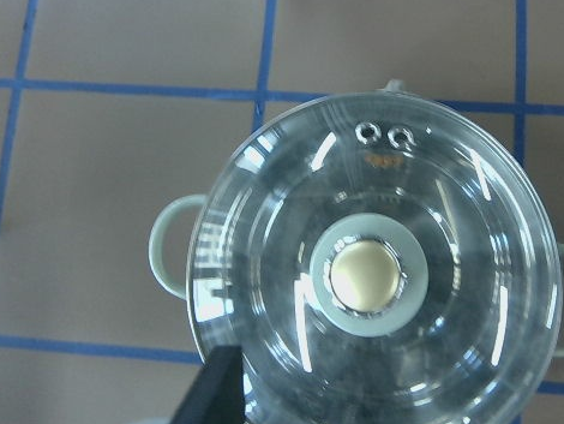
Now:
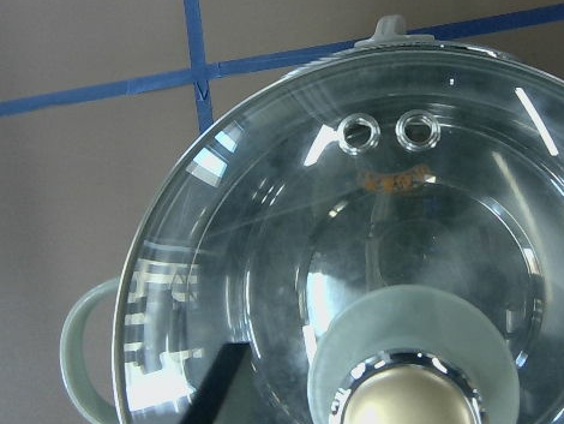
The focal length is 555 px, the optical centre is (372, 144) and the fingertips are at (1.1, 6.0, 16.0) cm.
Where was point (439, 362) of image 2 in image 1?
[389, 245]
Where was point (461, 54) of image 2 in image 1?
[435, 105]
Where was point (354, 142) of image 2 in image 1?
[365, 135]
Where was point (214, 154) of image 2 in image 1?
[277, 130]
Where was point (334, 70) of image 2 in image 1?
[359, 98]
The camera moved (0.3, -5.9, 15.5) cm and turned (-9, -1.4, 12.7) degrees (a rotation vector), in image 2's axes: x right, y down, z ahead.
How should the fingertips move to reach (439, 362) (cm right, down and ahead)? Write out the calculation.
In image 1: (389, 245)
Lens distortion: small
Corrected for the turn = (389, 245) rotated by (9, 1.4, -12.7) degrees = (414, 150)
Disparity in y = 150 - 362 = -212 px
Pixels from centre = 150 - 144 = 6 px
Depth = (focal length * move down - pixels from centre * move ahead) / disparity = (555 * (-5.9) - 6 * 15.5) / (-212) = (-3274.5 - 93) / (-212) = -3367.5 / (-212) = 15.9 cm
Right of the camera = (x - centre x) * depth / focal length = (439 - 372) * 15.9 / 555 = 1.9 cm
Down from the camera = (y - centre y) * depth / focal length = (362 - 144) * 15.9 / 555 = 6.2 cm
Offset = (right, down, depth) - fingertips = (1.9, 6.2, 15.9) - (1.1, 6.0, 16.0) = (0.8, 0.2, -0.1) cm
Between the fingers? yes
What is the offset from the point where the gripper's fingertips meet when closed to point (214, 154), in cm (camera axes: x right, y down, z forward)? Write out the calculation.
In image 1: (277, 130)
Lens distortion: small
Corrected for the turn = (277, 130) rotated by (9, 1.4, -12.7) degrees = (279, 63)
Disparity in y = 63 - 154 = -91 px
Pixels from centre = 63 - 144 = -81 px
Depth = (focal length * move down - pixels from centre * move ahead) / disparity = (555 * (-5.9) - (-81) * 15.5) / (-91) = (-3274.5 - (-1255.5)) / (-91) = -2019 / (-91) = 22.2 cm
Right of the camera = (x - centre x) * depth / focal length = (214 - 372) * 22.2 / 555 = -6.3 cm
Down from the camera = (y - centre y) * depth / focal length = (154 - 144) * 22.2 / 555 = 0.4 cm
Offset = (right, down, depth) - fingertips = (-6.3, 0.4, 22.2) - (1.1, 6.0, 16.0) = (-7.4, -5.6, 6.2) cm
Between the fingers? no
